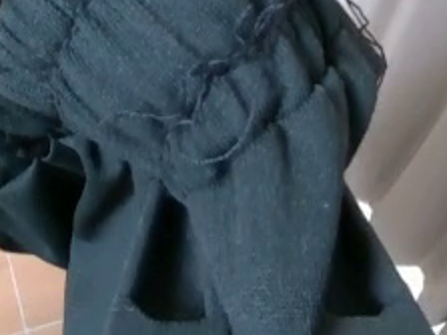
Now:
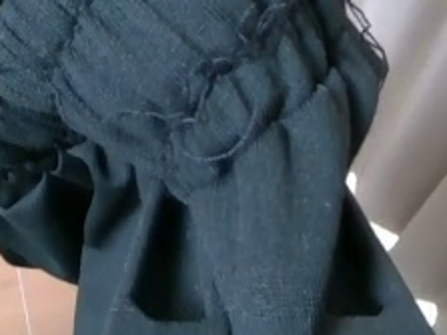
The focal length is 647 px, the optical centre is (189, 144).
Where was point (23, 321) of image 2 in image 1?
[15, 304]
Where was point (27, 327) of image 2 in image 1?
[19, 310]
